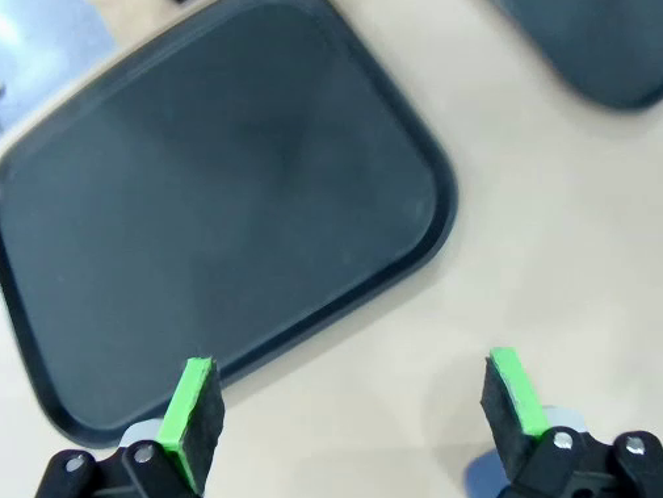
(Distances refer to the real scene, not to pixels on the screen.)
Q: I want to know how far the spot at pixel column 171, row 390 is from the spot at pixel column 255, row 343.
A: 0.069 m
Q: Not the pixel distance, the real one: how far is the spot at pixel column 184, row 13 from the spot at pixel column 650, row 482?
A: 0.412 m
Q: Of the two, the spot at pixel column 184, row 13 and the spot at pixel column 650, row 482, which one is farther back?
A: The spot at pixel column 184, row 13
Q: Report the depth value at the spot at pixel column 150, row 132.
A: 0.338 m
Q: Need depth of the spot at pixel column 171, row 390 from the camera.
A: 0.302 m
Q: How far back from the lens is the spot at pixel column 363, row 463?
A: 0.285 m
